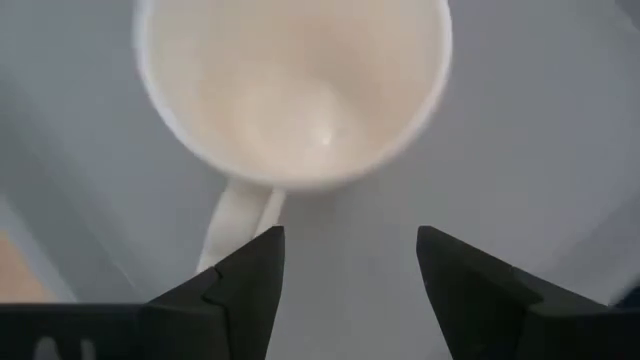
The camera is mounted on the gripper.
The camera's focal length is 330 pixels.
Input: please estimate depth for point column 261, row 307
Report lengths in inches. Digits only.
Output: 3.1
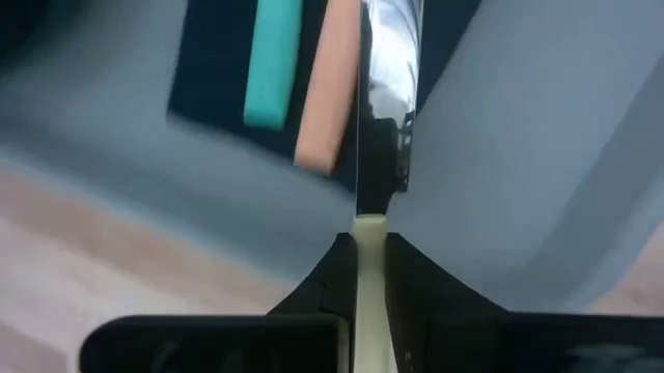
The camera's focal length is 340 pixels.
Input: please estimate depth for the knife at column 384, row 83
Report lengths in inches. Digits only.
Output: 3.8
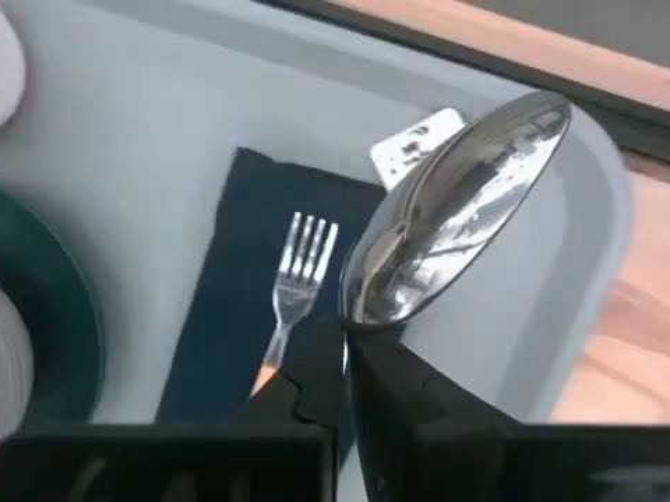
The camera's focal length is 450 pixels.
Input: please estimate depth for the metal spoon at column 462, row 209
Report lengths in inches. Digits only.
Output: 4.0
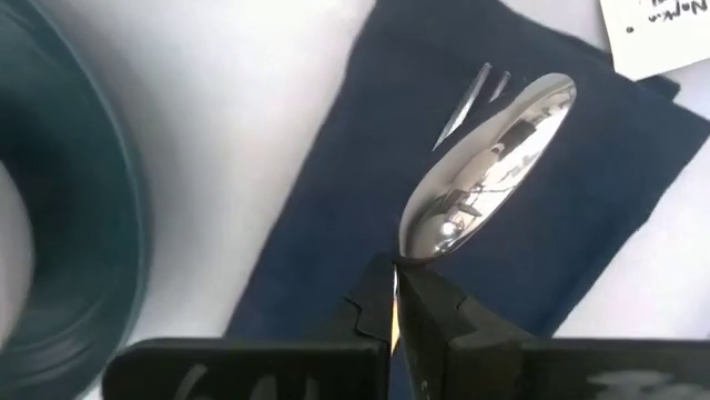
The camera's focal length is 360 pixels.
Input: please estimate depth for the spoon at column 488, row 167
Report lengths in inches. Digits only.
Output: 3.9
